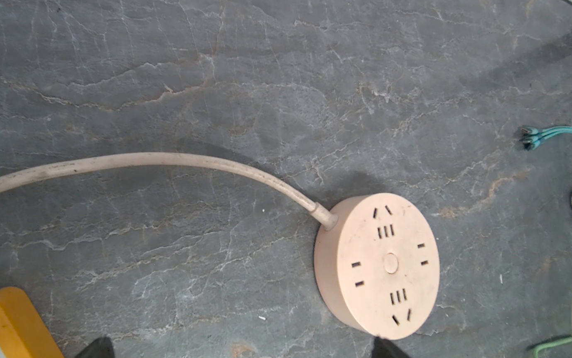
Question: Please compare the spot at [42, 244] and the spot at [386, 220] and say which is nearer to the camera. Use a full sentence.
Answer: The spot at [42, 244] and the spot at [386, 220] differ in depth, and the closer of them is the spot at [42, 244].

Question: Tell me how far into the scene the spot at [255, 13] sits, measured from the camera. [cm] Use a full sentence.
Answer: In camera coordinates, the spot at [255, 13] has a depth of 23.5 centimeters.

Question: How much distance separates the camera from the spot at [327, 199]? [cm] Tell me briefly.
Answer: The camera depth at the spot at [327, 199] is 23.9 centimeters.

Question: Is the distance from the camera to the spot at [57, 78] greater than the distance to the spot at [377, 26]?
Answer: No

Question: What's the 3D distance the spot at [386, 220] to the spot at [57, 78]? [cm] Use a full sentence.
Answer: In the real scene, the spot at [386, 220] and the spot at [57, 78] are separated by 24.4 centimeters, point to point.

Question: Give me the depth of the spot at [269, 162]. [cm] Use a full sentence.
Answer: The camera is separated from the spot at [269, 162] by 21.9 centimeters.

